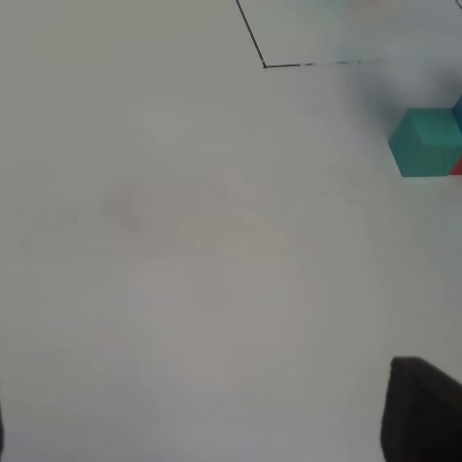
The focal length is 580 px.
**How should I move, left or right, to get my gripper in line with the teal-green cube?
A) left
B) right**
B

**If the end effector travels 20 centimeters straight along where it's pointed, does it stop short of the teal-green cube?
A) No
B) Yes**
B

